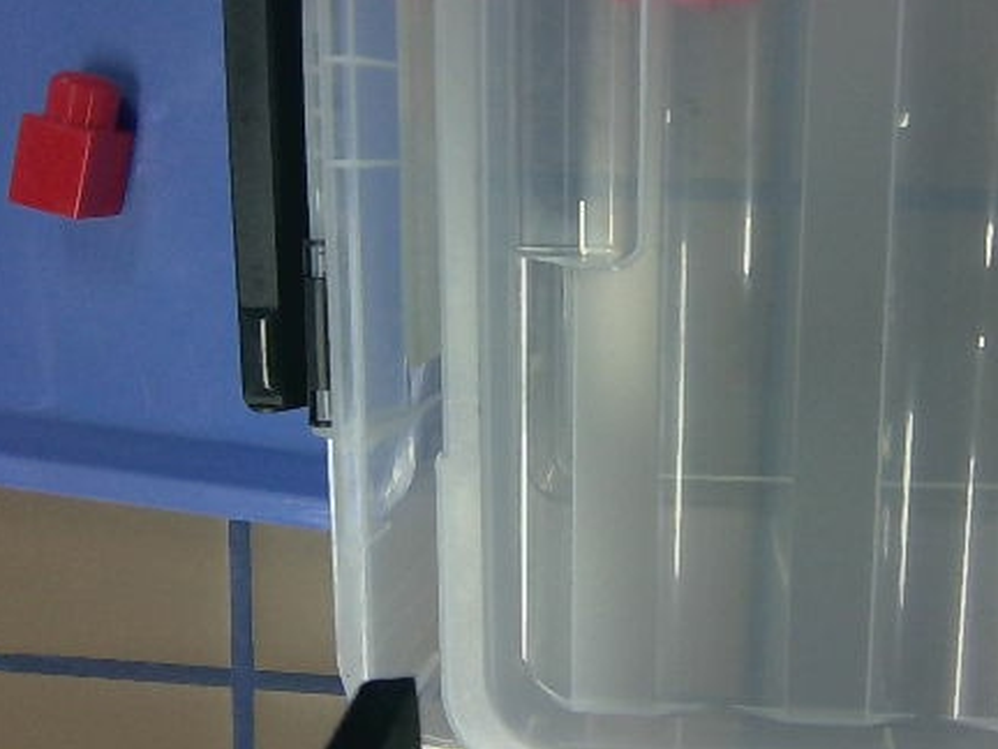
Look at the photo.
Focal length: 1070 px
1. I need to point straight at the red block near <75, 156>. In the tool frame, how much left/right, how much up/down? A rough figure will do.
The gripper should go 25 centimeters to the left and 9 centimeters up.
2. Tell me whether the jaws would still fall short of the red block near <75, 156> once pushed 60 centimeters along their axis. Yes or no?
no
